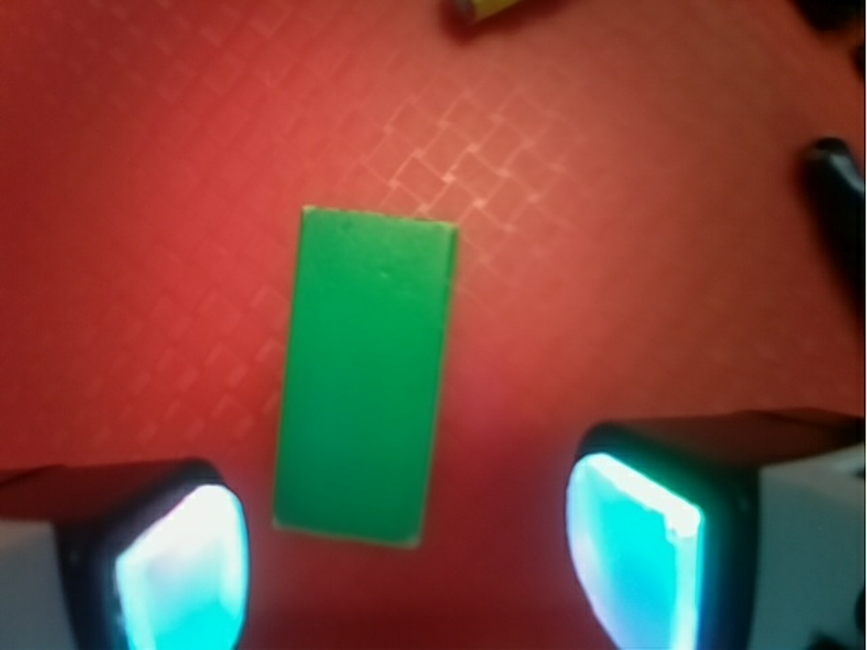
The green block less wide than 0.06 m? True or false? true
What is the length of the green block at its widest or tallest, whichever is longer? around 0.061 m
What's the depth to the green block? around 0.084 m
